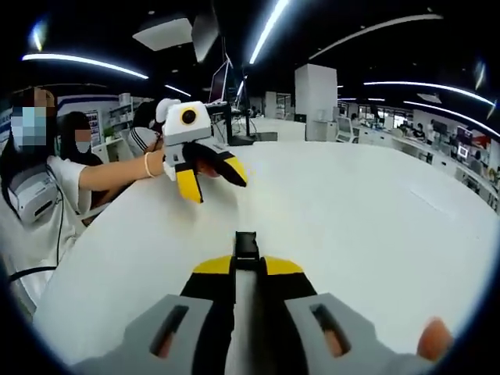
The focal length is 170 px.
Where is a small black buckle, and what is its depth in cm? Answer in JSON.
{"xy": [247, 255], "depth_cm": 13.2}
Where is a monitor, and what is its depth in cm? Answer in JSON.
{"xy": [217, 89], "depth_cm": 82.0}
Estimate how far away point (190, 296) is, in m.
0.062
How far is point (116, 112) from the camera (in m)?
3.689
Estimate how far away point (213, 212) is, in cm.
20.6
